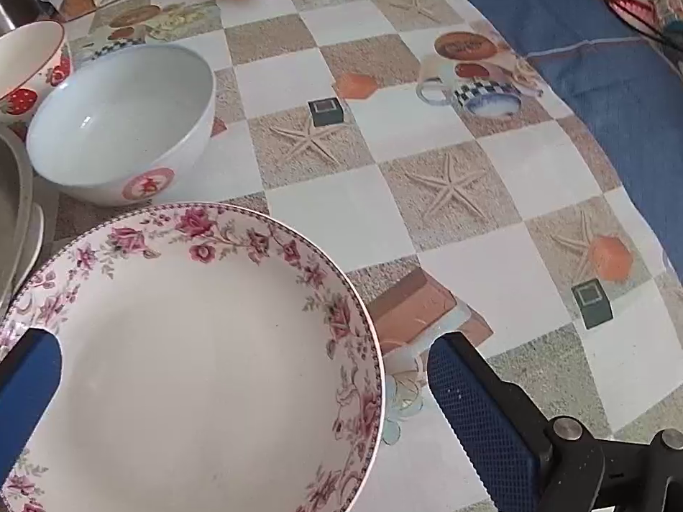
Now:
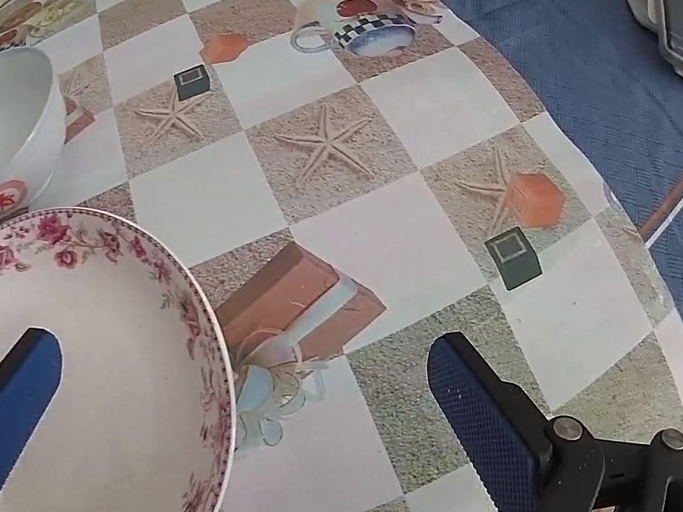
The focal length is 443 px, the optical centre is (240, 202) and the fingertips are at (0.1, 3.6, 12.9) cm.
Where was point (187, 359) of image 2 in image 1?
[324, 359]
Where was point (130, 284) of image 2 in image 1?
[270, 285]
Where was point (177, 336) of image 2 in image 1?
[317, 337]
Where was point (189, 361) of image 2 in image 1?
[327, 360]
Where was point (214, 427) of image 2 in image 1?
[353, 420]
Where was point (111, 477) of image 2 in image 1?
[222, 466]
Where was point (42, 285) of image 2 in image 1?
[168, 275]
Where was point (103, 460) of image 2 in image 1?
[215, 449]
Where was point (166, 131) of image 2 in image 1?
[302, 151]
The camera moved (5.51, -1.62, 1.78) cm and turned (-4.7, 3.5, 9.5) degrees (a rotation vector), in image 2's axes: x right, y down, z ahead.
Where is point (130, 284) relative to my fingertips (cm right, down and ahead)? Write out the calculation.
Match in image 1: (270, 285)
Lens distortion: small
With the camera's turn undone = (270, 285) rotated by (4.7, -3.5, -9.5) degrees = (253, 244)
Disparity in x = 253 - 130 = 123 px
Pixels from centre = 253 - 240 = 13 px
Depth = (focal length * move right - pixels from centre * move ahead) / disparity = (443 * 5.51 - 13 * 1.78) / 123 = (2440.93 - 23.14) / 123 = 2417.79 / 123 = 19.7 cm
Right of the camera: about -5.1 cm
Down from the camera: about 3.7 cm
From the fingertips = (right, down, depth) - fingertips = (-5.1, 3.7, 19.7) - (0.1, 3.6, 12.9) = (-5.2, 0.1, 6.8) cm
Between the fingers? no
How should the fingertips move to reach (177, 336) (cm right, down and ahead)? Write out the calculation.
Match in image 1: (317, 337)
Lens distortion: small
With the camera's turn undone = (317, 337) rotated by (4.7, -3.5, -9.5) degrees = (306, 285)
Disparity in x = 306 - 177 = 129 px
Pixels from centre = 306 - 240 = 66 px
Depth = (focal length * move right - pixels from centre * move ahead) / disparity = (443 * 5.51 - 66 * 1.78) / 129 = (2440.93 - 117.48) / 129 = 2323.45 / 129 = 18.0 cm
Right of the camera: about -2.7 cm
Down from the camera: about 5.6 cm
From the fingertips = (right, down, depth) - fingertips = (-2.7, 5.6, 18.0) - (0.1, 3.6, 12.9) = (-2.8, 2.0, 5.1) cm
Between the fingers? no
